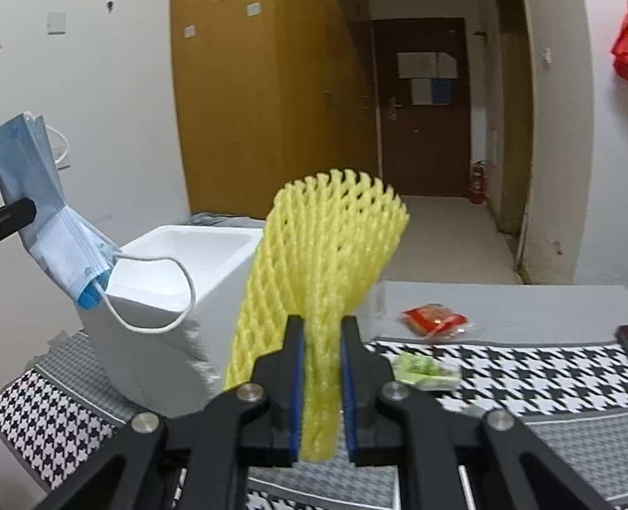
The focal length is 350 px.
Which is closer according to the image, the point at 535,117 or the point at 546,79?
the point at 546,79

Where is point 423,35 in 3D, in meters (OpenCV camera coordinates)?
(1.196, -2.376, 3.051)

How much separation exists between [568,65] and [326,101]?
4.596 ft

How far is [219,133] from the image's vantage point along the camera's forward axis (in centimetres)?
152.2

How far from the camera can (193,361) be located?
26.0 centimetres

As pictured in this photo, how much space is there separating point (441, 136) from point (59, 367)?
3862 millimetres

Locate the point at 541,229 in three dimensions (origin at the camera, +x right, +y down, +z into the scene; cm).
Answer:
(125.8, -12.4, 160.3)

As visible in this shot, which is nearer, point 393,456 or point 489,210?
point 393,456

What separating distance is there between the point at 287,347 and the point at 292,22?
171.7 cm

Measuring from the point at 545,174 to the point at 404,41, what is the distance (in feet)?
8.356

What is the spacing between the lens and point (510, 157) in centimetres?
236.7

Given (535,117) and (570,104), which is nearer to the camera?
(570,104)

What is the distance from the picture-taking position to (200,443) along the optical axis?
0.059 meters

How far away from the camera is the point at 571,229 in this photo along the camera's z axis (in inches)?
46.71

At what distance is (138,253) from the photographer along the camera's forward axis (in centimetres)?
37.8

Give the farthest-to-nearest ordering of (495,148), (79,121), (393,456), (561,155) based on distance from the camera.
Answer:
(495,148), (561,155), (79,121), (393,456)

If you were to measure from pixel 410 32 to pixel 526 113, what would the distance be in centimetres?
174.5

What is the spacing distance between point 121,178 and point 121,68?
1.613 ft

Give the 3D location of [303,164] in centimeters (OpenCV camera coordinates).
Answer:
(-5.5, -45.7, 169.4)

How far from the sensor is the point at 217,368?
277 mm

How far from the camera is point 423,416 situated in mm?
66

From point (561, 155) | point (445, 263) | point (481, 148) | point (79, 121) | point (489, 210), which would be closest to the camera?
point (79, 121)

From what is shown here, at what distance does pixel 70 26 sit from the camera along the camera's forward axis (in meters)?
0.844
